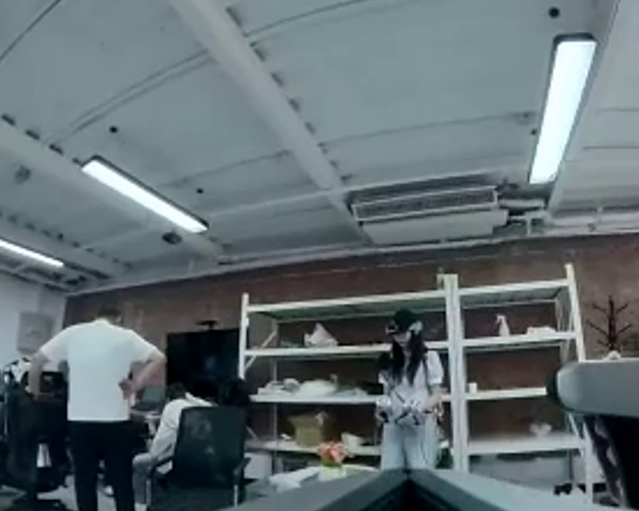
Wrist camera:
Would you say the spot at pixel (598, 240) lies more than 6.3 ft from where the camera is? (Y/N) Y
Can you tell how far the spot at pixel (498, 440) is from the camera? 7.9 ft
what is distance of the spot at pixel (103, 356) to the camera 6.6 ft
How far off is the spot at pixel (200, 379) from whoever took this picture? 12.2 ft
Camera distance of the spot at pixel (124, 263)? 17.7 ft
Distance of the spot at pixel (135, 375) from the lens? 7.0 ft
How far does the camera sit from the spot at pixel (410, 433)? 6.3 ft
